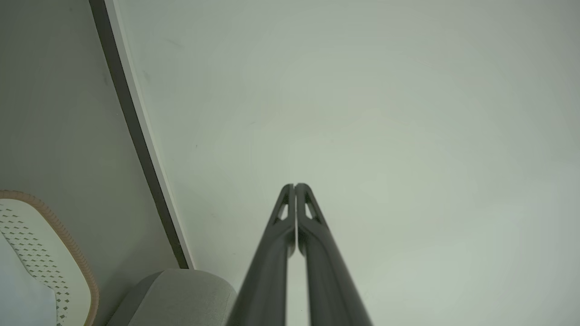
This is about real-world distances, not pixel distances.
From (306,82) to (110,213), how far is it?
650 mm

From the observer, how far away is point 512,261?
0.88 meters

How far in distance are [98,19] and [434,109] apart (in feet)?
2.96

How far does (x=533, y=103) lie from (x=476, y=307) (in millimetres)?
1024

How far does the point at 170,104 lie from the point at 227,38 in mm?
245

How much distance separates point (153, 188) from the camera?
2.470 feet

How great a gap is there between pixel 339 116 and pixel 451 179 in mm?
439

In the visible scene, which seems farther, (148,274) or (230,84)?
(148,274)

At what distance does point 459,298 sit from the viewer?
1.02 meters

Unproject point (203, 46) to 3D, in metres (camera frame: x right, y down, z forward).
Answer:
(-0.219, -0.320, 0.543)

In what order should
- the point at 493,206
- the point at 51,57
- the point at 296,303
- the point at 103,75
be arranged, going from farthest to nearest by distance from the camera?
1. the point at 296,303
2. the point at 493,206
3. the point at 103,75
4. the point at 51,57

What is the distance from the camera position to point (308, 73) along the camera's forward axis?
1.873 feet

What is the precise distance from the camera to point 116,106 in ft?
1.98

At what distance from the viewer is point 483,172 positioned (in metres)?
0.69

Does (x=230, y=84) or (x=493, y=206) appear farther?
(x=493, y=206)

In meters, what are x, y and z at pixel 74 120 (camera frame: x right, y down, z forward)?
(-0.502, -0.124, 0.486)

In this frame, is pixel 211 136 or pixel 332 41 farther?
pixel 211 136

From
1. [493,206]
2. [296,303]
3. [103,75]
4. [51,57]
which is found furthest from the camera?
[296,303]

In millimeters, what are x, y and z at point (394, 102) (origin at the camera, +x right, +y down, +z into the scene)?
(284, -195, 600)

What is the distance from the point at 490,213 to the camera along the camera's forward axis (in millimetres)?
763

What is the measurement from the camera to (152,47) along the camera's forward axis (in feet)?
1.79

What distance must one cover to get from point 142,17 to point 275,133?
43.4 cm

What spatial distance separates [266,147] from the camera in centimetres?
67.6
